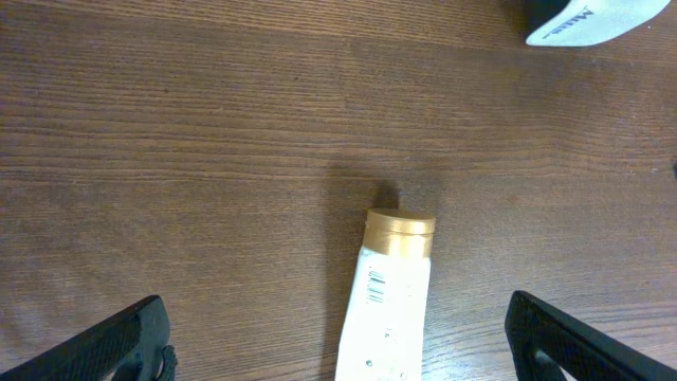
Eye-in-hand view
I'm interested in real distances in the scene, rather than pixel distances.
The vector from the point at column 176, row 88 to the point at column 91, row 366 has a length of 7.8 inches.
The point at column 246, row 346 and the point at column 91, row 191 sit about 5.9 inches from each other.
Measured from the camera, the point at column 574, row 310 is 12.9 inches away.
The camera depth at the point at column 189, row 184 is 9.1 inches.
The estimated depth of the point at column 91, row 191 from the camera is 8.5 inches.
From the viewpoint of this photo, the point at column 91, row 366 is 2.6 inches away.
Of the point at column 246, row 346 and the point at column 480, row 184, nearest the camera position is the point at column 246, row 346.
